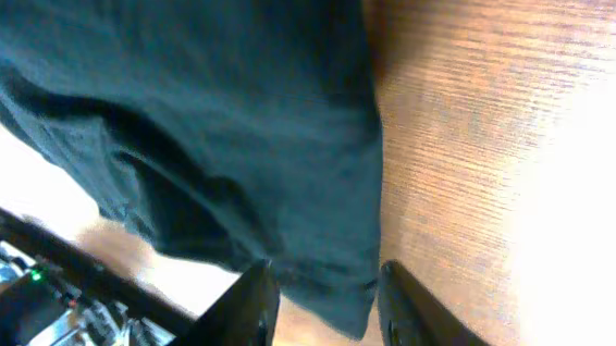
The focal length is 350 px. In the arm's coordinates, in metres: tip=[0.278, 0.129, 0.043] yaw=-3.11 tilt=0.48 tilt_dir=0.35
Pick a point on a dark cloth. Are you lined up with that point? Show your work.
Dark cloth: at (174, 63)
Spot straight below the gripper: (384, 179)
Offset right in the image ≈ -0.075 m
Offset up in the image ≈ 0.038 m
Image right, in the arm's axes = (cos(yaw), sin(yaw)) = (cos(-3.11), sin(-3.11)) = (-1.000, -0.032)
Image up, in the arm's axes = (-sin(yaw), cos(yaw)) = (0.032, -1.000)
Move = offset right × image right + offset up × image up = -0.075 × (-1.000, -0.032) + 0.038 × (0.032, -1.000) = (0.076, -0.036) m
New position = tip + move = (0.278, 0.129) + (0.076, -0.036) = (0.354, 0.093) m
Length of the move = √(0.076² + (-0.036)²) = 0.084 m
Lined up (within 0.02 m)? 0.084 ≥ 0.02, so no
